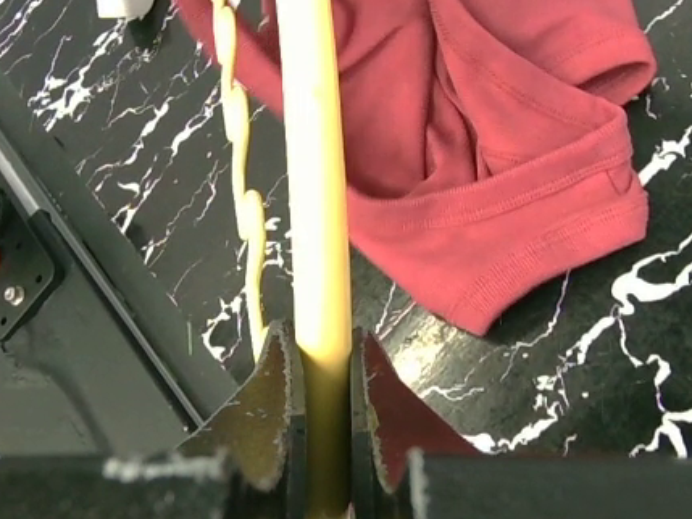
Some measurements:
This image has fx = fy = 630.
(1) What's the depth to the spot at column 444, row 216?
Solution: Estimated at 31.0 cm.
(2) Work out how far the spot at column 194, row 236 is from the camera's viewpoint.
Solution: Approximately 40.6 cm.
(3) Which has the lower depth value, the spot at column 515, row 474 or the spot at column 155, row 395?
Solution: Going with the spot at column 515, row 474.
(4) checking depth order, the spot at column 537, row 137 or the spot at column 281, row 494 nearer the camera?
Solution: The spot at column 281, row 494, by the look of it.
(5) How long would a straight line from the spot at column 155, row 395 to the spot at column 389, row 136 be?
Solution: Straight line: 20.7 cm.
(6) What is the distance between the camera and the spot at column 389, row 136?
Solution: The spot at column 389, row 136 sits about 34.3 cm away.
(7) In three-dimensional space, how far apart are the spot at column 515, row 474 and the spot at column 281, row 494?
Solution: Close to 4.0 cm.
